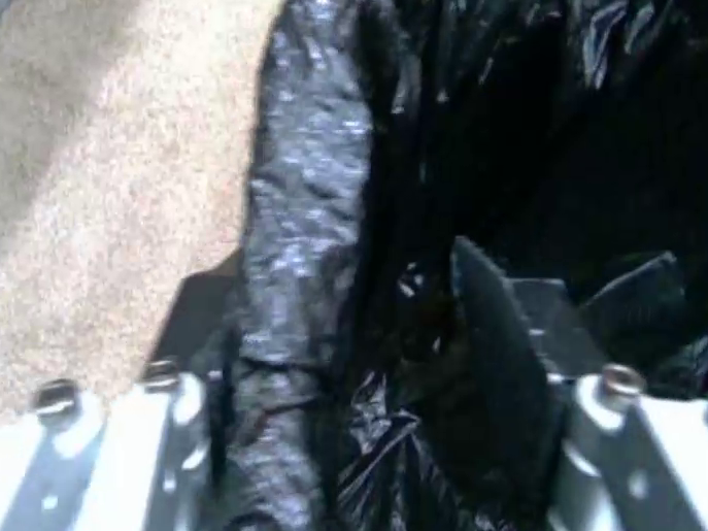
Estimate depth: the point at (153,249). Answer: 362 mm.
Estimate depth: the point at (115,251). Answer: 357 mm.
Estimate depth: the point at (69,45). Answer: 404 mm.
Estimate depth: the point at (26,19). Answer: 403 mm.
Estimate depth: the point at (72,105). Answer: 388 mm.
Estimate depth: the point at (231,112). Answer: 408 mm.
Is the point at (126,344) at less than 400 mm from the camera? Answer: Yes.
I'd like to know the distance between the point at (69,45) and the point at (115,251). Answer: 152 mm.
